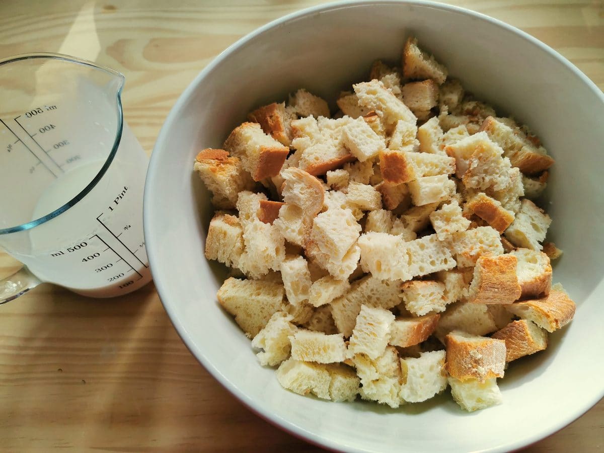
What would the bread cube at column 517, row 147 measure tip to tip?
A) 19.5 cm B) 4.3 cm C) 9.1 cm

B)

What would the white milk measure tip to tip?
A) 4.3 cm B) 1.0 cm C) 2.1 cm D) 8.8 cm

D)

In this picture, how far from the camera is the pile of bread cubes?
A) 30.2 cm B) 15.8 cm

A)

I'd like to know the width of the pile of bread cubes.
A) 20.1 cm B) 68.5 cm C) 10.9 cm D) 37.1 cm

A)

Checking: how far is the pile of bread cubes at column 384, row 239 from the white milk at column 92, row 231?
A) 14.7 cm B) 30.9 cm

A)

